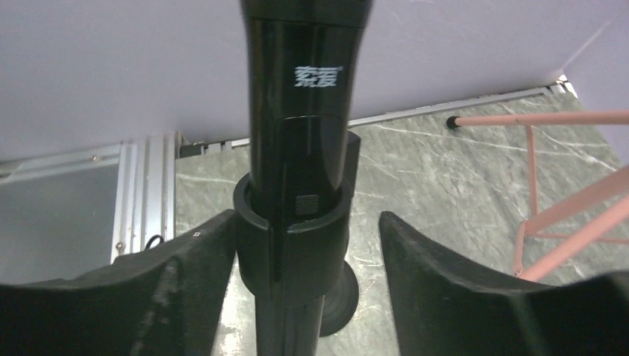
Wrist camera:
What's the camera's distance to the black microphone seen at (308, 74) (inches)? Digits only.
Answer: 3.8
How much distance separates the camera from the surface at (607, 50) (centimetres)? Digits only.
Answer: 51.9
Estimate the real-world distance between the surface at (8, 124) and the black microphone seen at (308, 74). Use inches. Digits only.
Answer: 22.6
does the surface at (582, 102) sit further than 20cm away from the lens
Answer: Yes.
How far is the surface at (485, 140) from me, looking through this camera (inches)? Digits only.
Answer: 21.0
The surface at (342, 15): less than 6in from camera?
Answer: Yes.
